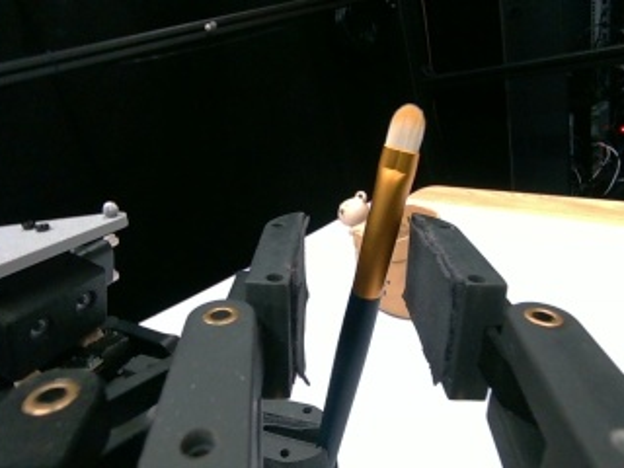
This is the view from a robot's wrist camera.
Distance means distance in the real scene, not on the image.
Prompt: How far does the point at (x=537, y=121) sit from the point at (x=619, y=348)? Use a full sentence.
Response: The distance of the point at (x=619, y=348) from the point at (x=537, y=121) is about 50.9 inches.

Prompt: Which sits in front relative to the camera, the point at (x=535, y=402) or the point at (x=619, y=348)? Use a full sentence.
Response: In the comparison between the point at (x=535, y=402) and the point at (x=619, y=348), the closer to the camera is the point at (x=535, y=402).

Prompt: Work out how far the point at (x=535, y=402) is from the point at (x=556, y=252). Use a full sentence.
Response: The point at (x=556, y=252) lies at a distance from the point at (x=535, y=402) of about 14.9 inches.

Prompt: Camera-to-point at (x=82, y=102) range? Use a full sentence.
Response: The camera is separated from the point at (x=82, y=102) by 34.8 inches.

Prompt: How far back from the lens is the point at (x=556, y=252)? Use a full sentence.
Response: The camera sees the point at (x=556, y=252) at a depth of 15.0 inches.

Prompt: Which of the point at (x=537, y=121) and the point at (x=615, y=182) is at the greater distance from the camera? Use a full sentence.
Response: Between the point at (x=537, y=121) and the point at (x=615, y=182), the object deeper in the scene is the point at (x=615, y=182).

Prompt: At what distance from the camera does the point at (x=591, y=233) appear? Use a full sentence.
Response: The camera sees the point at (x=591, y=233) at a depth of 15.5 inches.

